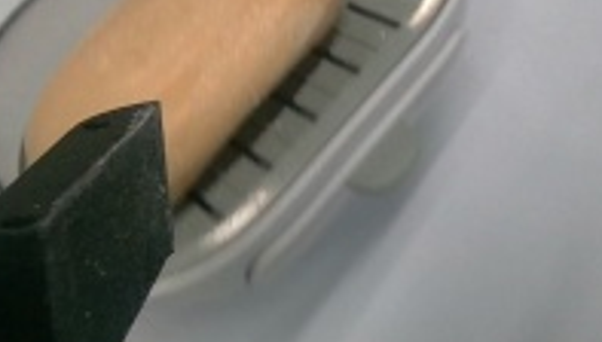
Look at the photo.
the oval metal dish near [411, 56] camera distance (cm) = 17.3
pixel [267, 218] depth (from camera) (cm) = 16.4
distance camera to the tan bread roll near [187, 50] (cm) = 17.1
farther from camera (pixel [459, 258] vs pixel [242, 68]) = pixel [459, 258]
